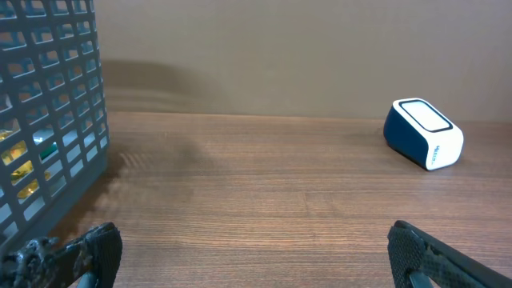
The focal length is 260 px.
<question>What side-to-side motion aligns the claw with the teal basket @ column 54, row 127?</question>
<answer>left 209 millimeters</answer>
<question>how much further forward from the gripper tips to the teal basket</question>
<answer>175 millimeters</answer>
